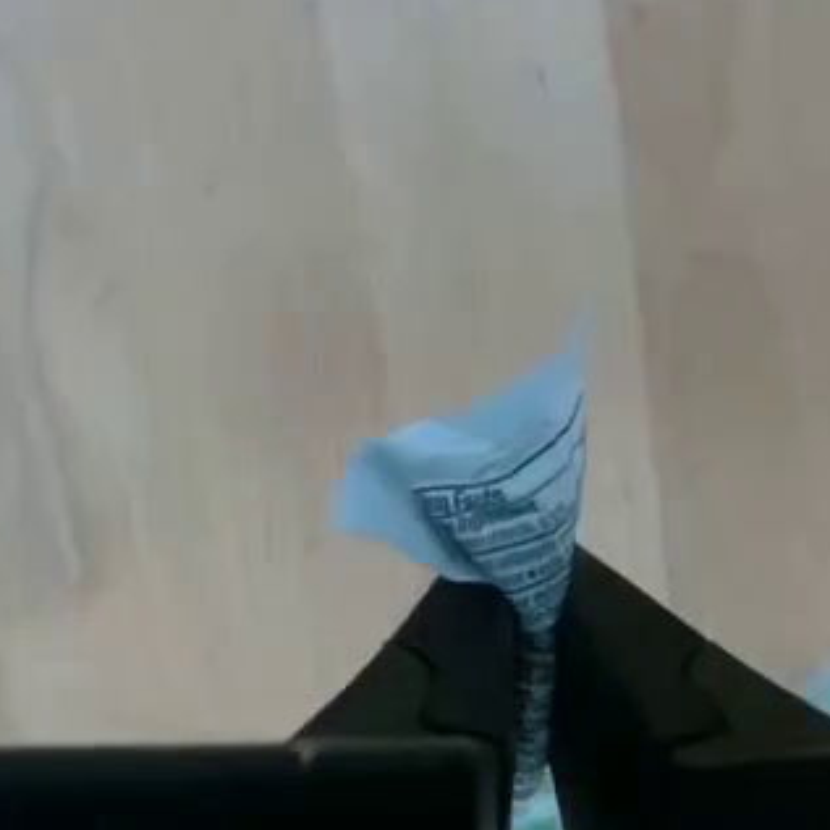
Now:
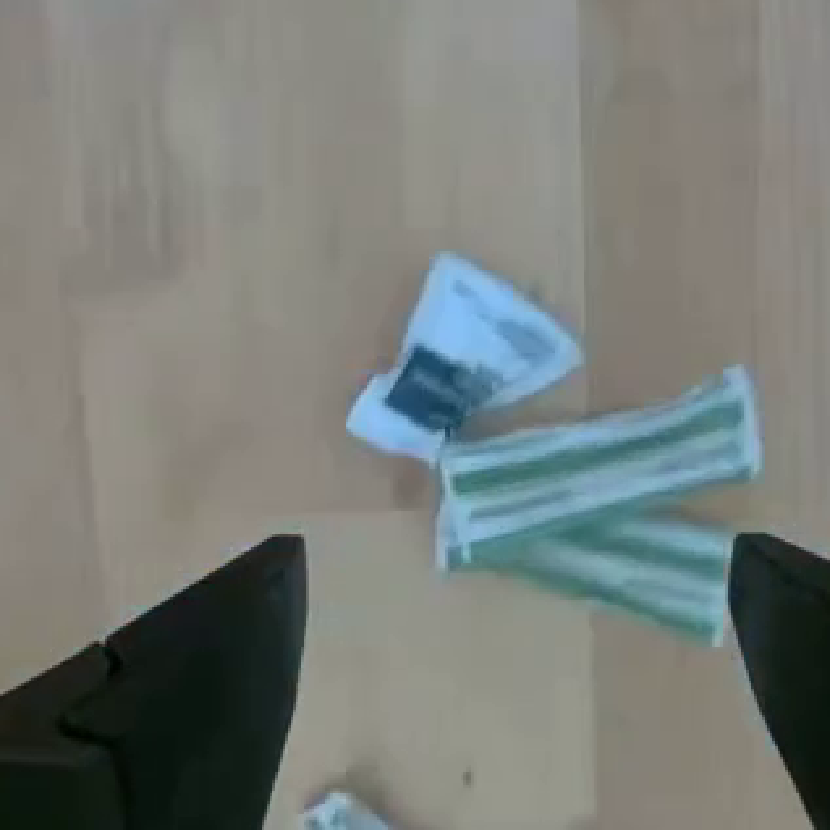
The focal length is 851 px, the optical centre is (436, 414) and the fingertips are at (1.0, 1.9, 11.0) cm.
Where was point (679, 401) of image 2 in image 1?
[810, 690]
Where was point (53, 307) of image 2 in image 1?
out of view
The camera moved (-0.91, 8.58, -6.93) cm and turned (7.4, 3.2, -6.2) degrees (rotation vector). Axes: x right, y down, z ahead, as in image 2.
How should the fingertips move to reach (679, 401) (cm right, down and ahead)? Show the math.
Match in image 1: (810, 690)
Lens distortion: small
With the camera's turn undone = (810, 690) rotated by (-7.4, -3.2, 6.2) degrees = (735, 848)
Disparity in y = 848 - 401 = 447 px
Pixels from centre = 848 - 414 = 434 px
Depth = (focal length * move down - pixels from centre * move ahead) / disparity = (851 * 8.58 - 434 * (-6.93)) / 447 = (7301.58 - (-3007.62)) / 447 = 10309.2 / 447 = 23.1 cm
Right of the camera = (x - centre x) * depth / focal length = (679 - 436) * 23.1 / 851 = 6.6 cm
Down from the camera = (y - centre y) * depth / focal length = (401 - 414) * 23.1 / 851 = -0.4 cm
Offset = (right, down, depth) - fingertips = (6.6, -0.4, 23.1) - (1.0, 1.9, 11.0) = (5.6, -2.3, 12.1) cm
Would closing now pinch that exact spot? no
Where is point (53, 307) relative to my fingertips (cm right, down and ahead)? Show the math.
Match in image 1: out of view, so can't triangulate
Depth: about 22.9 cm
Right of the camera = (x - centre x) * depth / focal length = (53 - 436) * 22.9 / 851 = -10.3 cm
Down from the camera = (y - centre y) * depth / focal length = (307 - 414) * 22.9 / 851 = -2.9 cm
Offset = (right, down, depth) - fingertips = (-10.3, -2.9, 22.9) - (1.0, 1.9, 11.0) = (-11.3, -4.8, 11.9) cm
Would closing now pinch that exact spot? no
